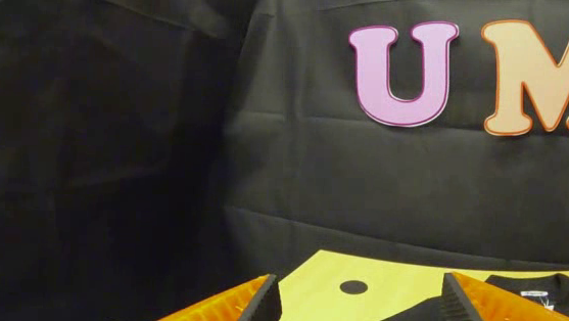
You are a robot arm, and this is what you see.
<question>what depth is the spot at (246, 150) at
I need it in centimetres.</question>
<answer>approx. 96.8 centimetres</answer>
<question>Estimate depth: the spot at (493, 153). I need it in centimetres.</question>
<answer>approx. 60.9 centimetres</answer>
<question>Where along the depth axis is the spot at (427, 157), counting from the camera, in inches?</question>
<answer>approx. 27.9 inches</answer>
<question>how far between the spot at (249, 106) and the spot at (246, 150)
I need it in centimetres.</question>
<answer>approx. 14.9 centimetres</answer>
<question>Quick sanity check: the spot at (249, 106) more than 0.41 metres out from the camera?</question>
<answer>yes</answer>
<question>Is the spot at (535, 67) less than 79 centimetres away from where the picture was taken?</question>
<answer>yes</answer>
